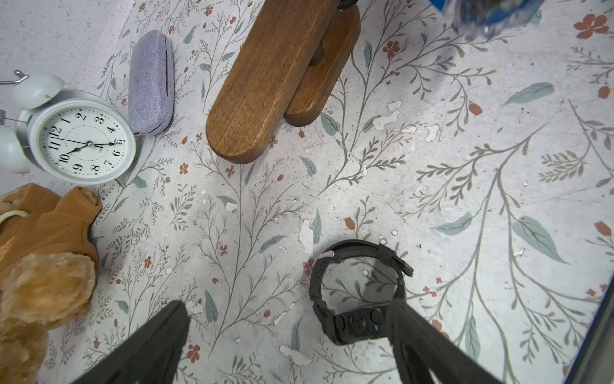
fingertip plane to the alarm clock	0.19 metres
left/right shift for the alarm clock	0.26 metres left
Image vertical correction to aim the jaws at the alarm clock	up
